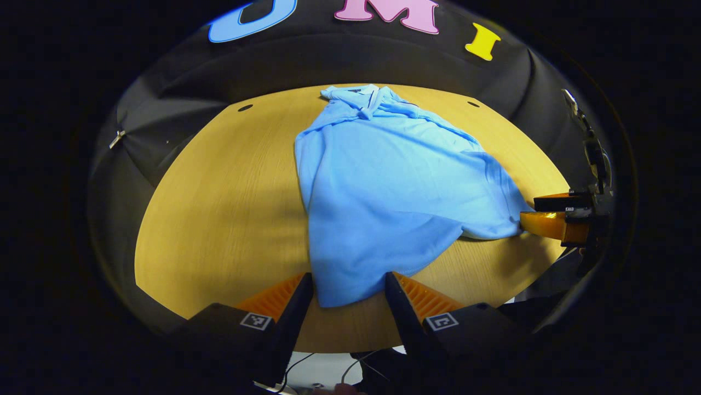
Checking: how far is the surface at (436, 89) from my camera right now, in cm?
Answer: 53.3
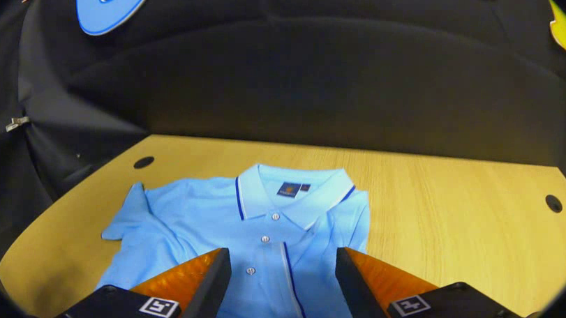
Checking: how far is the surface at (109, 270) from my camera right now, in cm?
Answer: 17.7
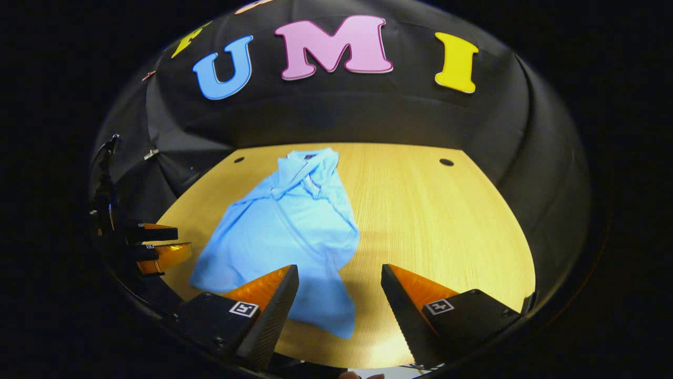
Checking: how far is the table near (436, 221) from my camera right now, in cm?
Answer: 28.2
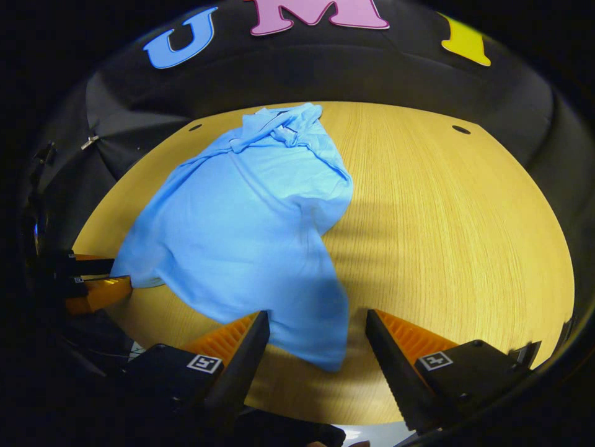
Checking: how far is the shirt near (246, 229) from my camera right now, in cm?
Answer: 19.9
